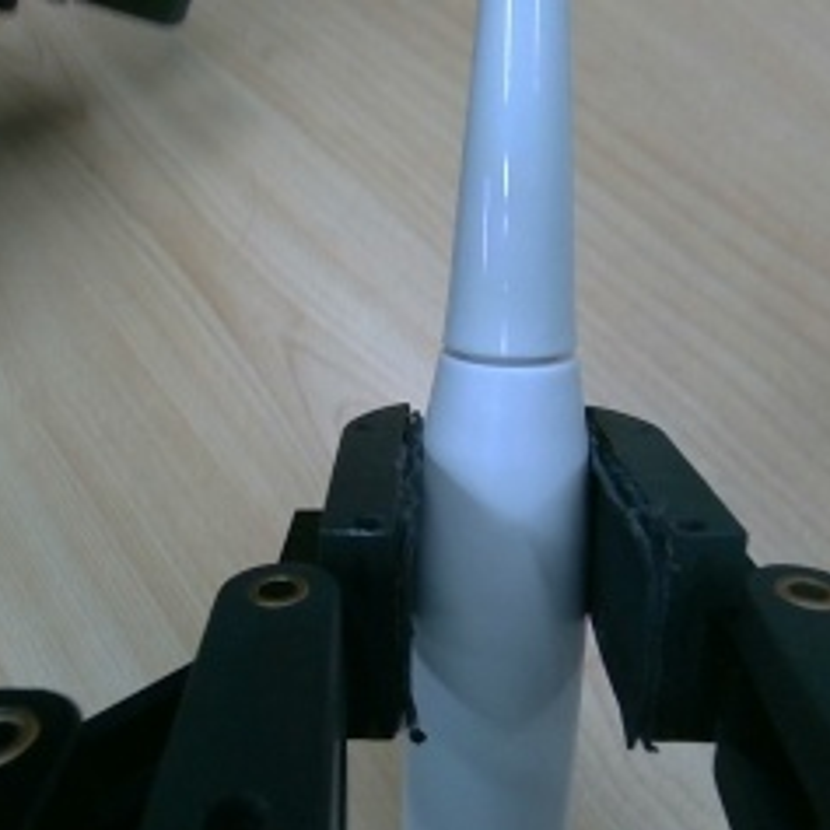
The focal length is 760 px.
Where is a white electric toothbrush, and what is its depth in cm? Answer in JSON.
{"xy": [499, 576], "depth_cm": 8.8}
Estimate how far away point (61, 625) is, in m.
0.21
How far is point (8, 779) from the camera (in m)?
0.05
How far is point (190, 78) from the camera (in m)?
0.29
